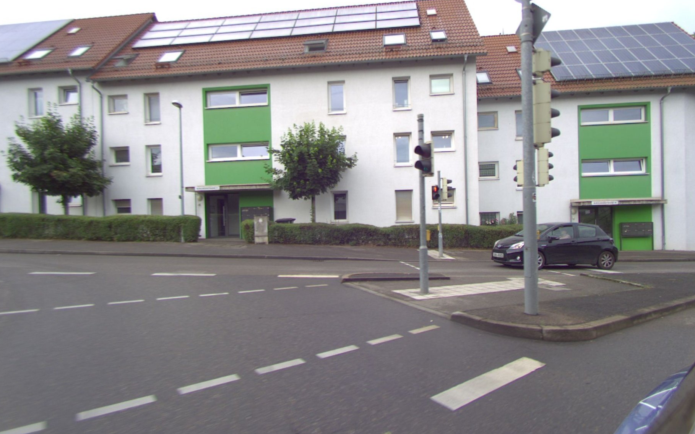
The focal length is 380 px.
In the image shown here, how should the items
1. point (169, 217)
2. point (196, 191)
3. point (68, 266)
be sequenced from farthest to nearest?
point (196, 191)
point (169, 217)
point (68, 266)

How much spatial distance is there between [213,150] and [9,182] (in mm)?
11544

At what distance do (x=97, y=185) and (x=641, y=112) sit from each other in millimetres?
28643

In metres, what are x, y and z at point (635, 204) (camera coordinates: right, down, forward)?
(15.52, -0.66, 20.48)

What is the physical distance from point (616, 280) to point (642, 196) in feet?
50.3

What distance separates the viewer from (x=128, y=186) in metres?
20.5

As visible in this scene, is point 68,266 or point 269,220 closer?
point 68,266

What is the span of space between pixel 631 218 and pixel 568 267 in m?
11.9

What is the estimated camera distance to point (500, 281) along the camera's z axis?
851 cm

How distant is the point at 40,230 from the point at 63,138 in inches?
166

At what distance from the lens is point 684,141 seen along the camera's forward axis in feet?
66.2

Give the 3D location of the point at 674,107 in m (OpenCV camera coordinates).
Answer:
(17.39, -5.58, 20.16)

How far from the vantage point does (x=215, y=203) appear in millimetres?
21427

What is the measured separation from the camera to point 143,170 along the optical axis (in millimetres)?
20381

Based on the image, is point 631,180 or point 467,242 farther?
point 631,180

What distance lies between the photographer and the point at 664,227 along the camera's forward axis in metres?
20.4

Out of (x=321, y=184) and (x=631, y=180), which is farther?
(x=631, y=180)

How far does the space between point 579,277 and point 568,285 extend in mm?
1507

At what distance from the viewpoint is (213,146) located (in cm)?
2131

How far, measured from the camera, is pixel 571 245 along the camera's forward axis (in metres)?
11.9

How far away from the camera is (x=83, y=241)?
16.6 meters

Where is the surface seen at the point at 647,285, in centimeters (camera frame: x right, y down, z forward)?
(624, 137, 793)

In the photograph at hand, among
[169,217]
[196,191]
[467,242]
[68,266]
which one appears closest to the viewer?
[68,266]
